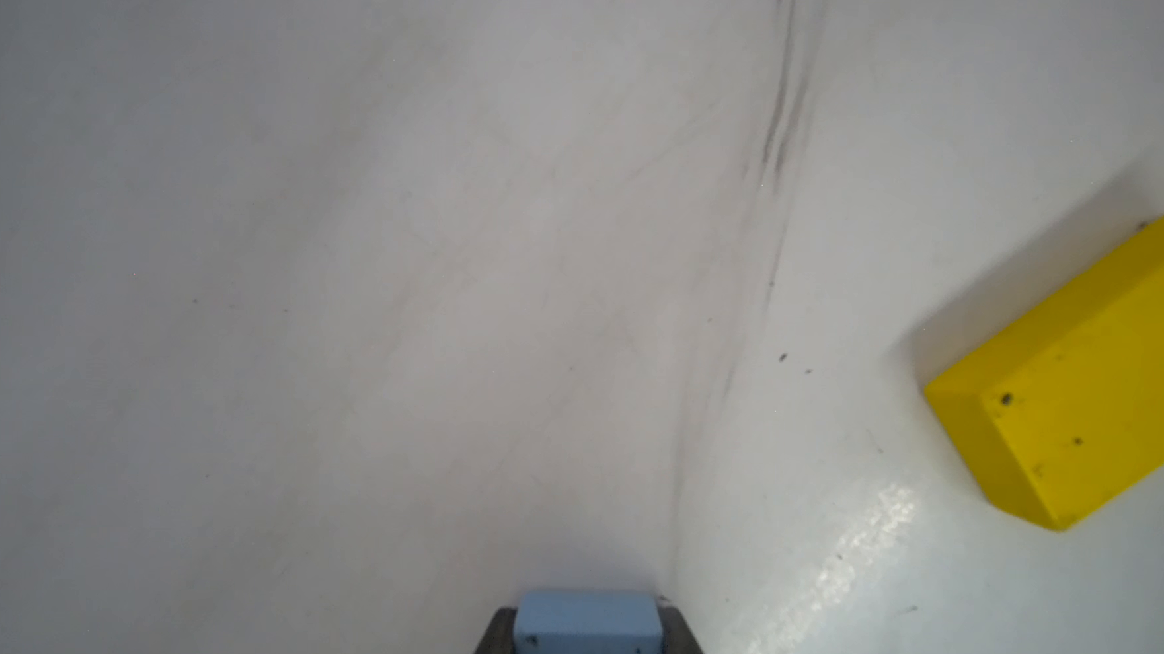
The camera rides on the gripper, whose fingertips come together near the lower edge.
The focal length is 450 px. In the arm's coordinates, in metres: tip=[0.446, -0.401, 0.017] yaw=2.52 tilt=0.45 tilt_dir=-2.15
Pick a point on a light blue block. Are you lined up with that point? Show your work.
Light blue block: pixel (587, 637)
Spot straight below the gripper: (588, 636)
Offset right in the picture ~ 0.000 m
Offset up in the picture ~ 0.006 m
Picture right, in the arm's axes = (cos(yaw), sin(yaw)) = (cos(2.52), sin(2.52)) = (-0.813, 0.582)
Picture up, in the arm's axes = (-sin(yaw), cos(yaw)) = (-0.582, -0.813)
Move = offset right * picture right + offset up * picture up = 0.000 * (-0.813, 0.582) + 0.006 * (-0.582, -0.813) = (-0.003, -0.005) m
Target = tip + move = (0.446, -0.401) + (-0.003, -0.005) = (0.443, -0.406) m
Length of the move = sqrt((-0.003)**2 + (-0.005)**2) = 0.006 m
Lined up (within 0.02 m)? 0.006 < 0.02, so yes
